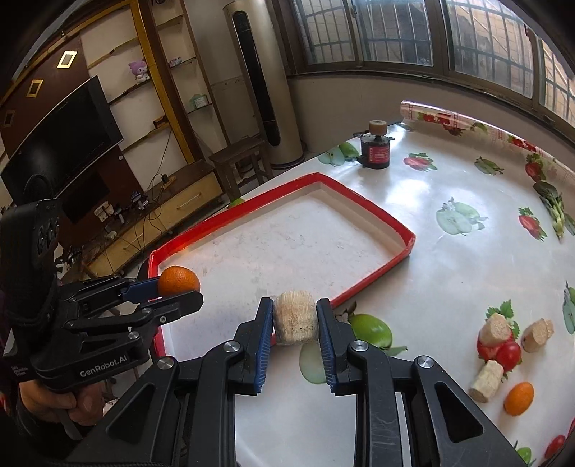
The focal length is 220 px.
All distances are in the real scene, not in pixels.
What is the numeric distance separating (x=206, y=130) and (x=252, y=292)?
2.003m

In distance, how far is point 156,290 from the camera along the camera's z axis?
16.8cm

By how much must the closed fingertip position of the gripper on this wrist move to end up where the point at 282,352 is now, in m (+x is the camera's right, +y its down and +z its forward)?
(-0.012, 0.066, 0.070)

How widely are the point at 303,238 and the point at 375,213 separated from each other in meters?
0.101

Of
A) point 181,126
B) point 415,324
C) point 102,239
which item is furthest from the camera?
point 181,126

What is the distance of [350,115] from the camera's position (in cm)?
151.3

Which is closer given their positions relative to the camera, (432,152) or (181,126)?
(432,152)

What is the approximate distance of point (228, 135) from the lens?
1.855 metres

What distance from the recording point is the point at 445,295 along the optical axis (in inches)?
7.75

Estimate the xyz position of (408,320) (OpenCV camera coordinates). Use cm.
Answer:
(11.6, 7.3, 19.3)

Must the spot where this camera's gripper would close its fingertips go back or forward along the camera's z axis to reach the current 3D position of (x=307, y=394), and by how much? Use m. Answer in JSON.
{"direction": "forward", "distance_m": 0.038}

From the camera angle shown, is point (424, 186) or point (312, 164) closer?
point (424, 186)

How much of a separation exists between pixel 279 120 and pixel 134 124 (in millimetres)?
1296

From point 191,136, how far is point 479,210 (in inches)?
81.02

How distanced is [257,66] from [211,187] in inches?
43.27

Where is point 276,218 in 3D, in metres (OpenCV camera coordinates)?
(-0.026, -0.043, 0.330)

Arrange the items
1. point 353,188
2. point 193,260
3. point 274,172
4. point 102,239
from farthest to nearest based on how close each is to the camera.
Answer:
point 274,172 > point 102,239 > point 353,188 > point 193,260

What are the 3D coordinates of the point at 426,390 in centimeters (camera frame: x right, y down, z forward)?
(4.2, 4.5, 4.9)

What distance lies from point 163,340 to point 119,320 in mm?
125

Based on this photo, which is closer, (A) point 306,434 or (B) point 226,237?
(A) point 306,434

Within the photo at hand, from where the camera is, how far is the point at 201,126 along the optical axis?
5.470ft

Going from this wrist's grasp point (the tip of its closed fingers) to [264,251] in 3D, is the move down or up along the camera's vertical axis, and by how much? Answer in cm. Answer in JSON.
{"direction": "up", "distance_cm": 3.2}

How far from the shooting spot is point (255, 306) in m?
0.232

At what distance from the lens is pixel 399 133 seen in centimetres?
48.4

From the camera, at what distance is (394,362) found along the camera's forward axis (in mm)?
70

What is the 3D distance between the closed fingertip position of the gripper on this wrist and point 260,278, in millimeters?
135

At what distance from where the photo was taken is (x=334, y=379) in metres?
0.067
